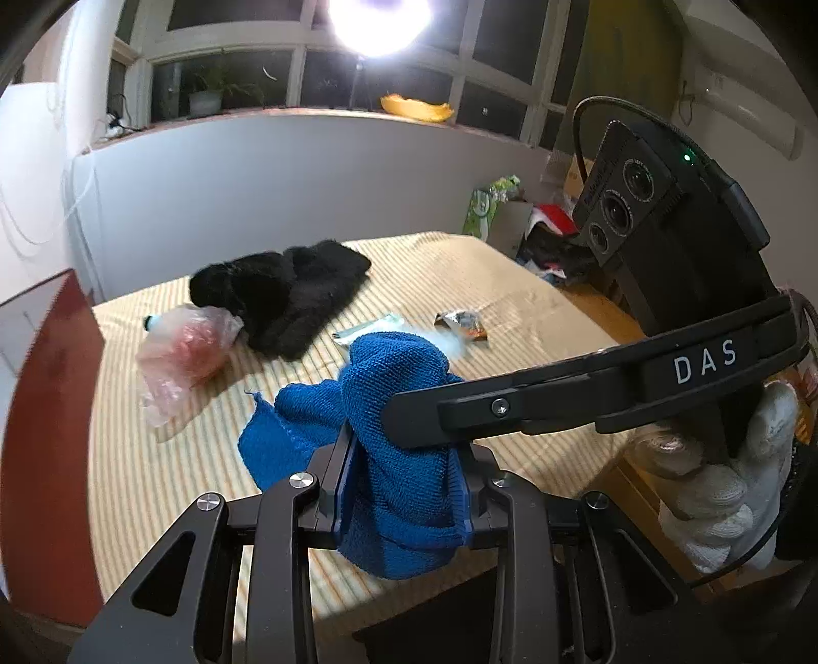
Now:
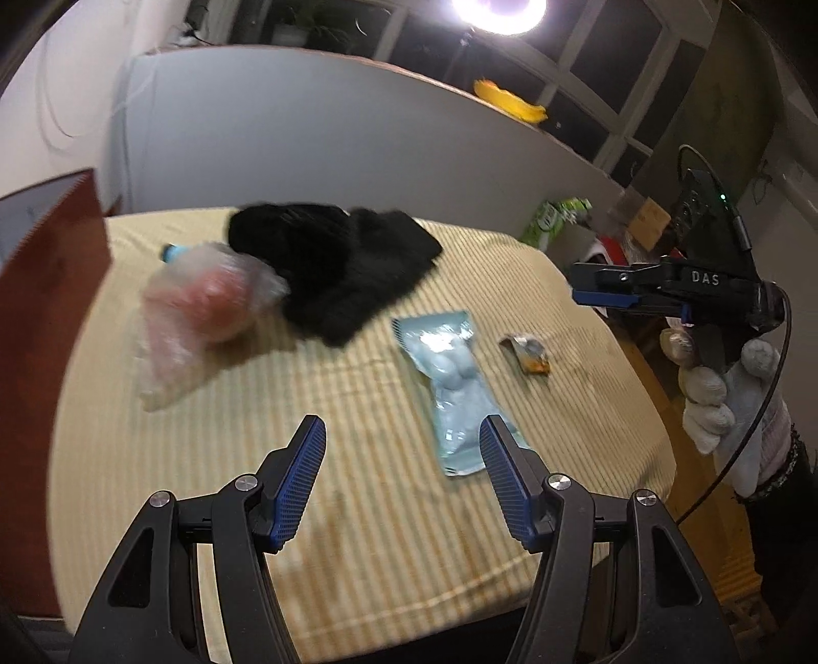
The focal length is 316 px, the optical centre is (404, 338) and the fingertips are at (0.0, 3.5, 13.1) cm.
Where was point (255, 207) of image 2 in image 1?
[205, 269]
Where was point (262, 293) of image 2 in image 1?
[227, 332]
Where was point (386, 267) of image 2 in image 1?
[322, 289]
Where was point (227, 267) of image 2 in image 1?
[197, 319]
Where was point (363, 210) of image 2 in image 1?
[296, 248]
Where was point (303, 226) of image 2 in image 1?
[245, 275]
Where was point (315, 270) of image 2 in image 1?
[262, 306]
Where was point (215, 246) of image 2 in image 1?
[184, 306]
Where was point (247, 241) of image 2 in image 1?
[205, 296]
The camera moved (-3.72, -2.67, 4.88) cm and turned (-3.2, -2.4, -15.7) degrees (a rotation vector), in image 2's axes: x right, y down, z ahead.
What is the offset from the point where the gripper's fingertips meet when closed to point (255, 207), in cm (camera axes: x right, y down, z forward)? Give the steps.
In image 1: (205, 269)
Lens distortion: too large to triangulate
Depth by eye ≈ 17.3 cm
Right of the camera ≈ -9.5 cm
Down from the camera ≈ -8.4 cm
From the fingertips = (right, down, depth) − fingertips = (-9.5, -8.4, 17.3) − (0.0, 3.5, 13.1) = (-9.5, -11.9, 4.2) cm
Between the fingers? no
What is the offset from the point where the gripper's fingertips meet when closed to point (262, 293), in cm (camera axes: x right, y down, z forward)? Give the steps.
In image 1: (227, 332)
Lens distortion: too large to triangulate
Depth by eye ≈ 17.7 cm
Right of the camera ≈ -8.7 cm
Down from the camera ≈ -2.7 cm
From the fingertips = (right, down, depth) − fingertips = (-8.7, -2.7, 17.7) − (0.0, 3.5, 13.1) = (-8.7, -6.2, 4.6) cm
Between the fingers? no
